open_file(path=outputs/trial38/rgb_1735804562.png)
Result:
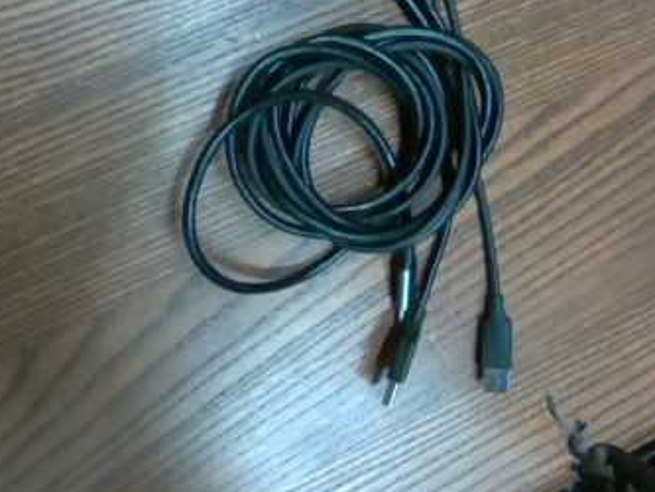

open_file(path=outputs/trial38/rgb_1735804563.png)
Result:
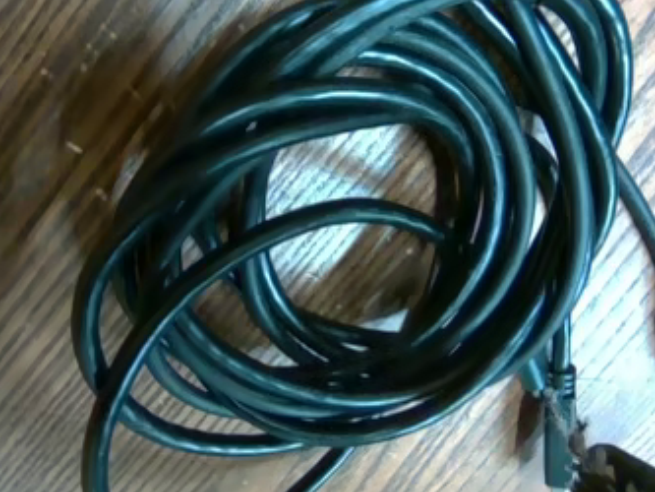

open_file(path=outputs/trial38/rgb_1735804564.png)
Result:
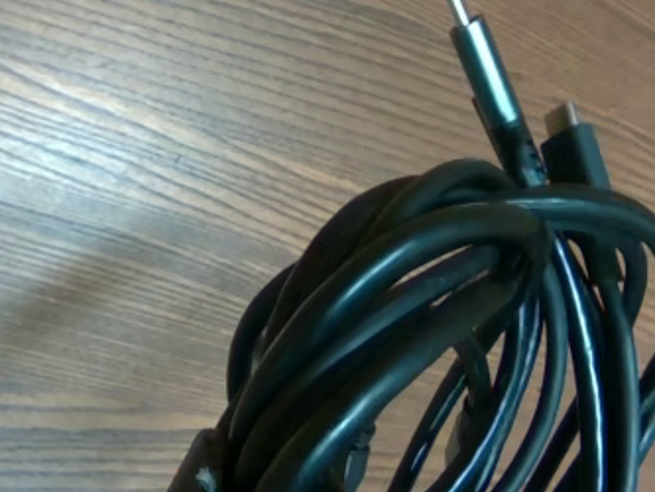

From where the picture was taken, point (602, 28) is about 52.1 centimeters away.
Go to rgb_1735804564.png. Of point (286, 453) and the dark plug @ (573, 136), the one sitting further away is the dark plug @ (573, 136).
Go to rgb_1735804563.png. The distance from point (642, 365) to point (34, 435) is 17.8 centimeters.
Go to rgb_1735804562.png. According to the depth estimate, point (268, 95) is 23.9 centimeters from the camera.
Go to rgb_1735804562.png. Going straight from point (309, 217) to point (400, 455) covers 14.7 centimeters.
